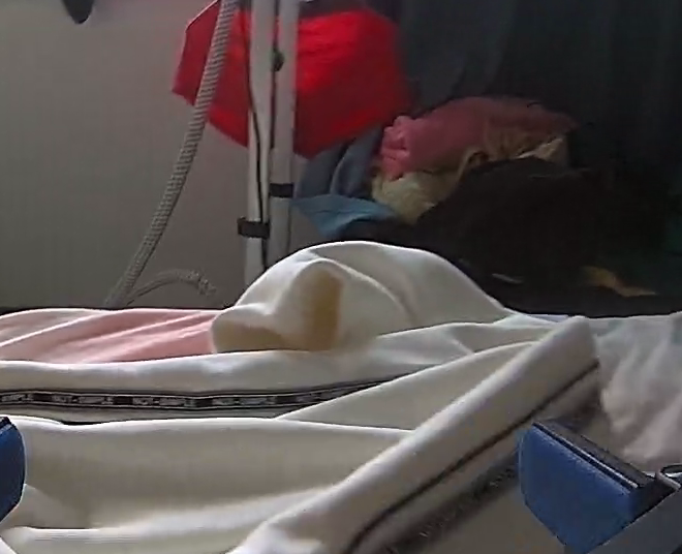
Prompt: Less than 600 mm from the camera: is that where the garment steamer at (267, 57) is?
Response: No.

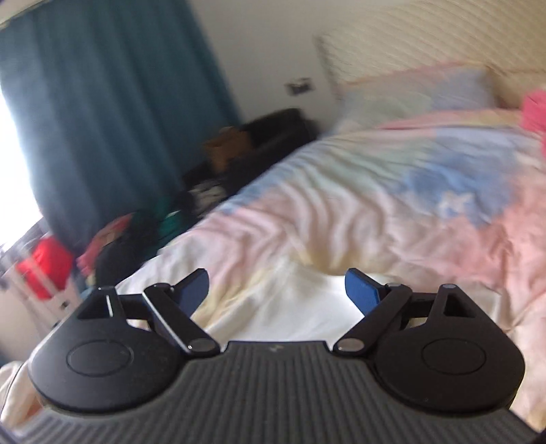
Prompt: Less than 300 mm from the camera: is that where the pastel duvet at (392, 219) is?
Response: No.

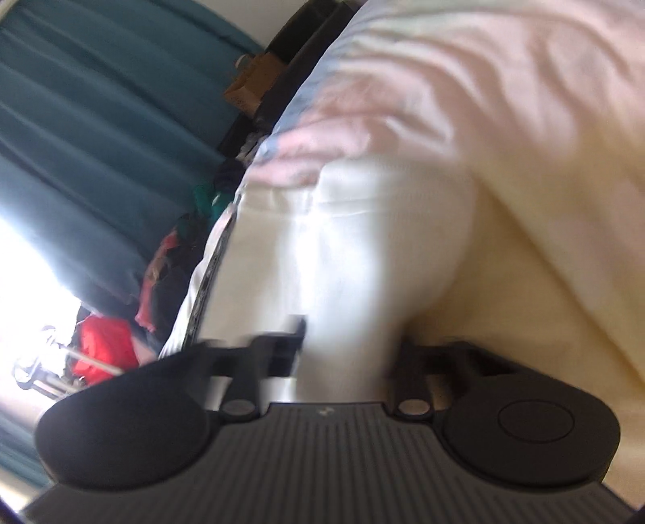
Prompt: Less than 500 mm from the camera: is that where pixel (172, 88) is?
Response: No.

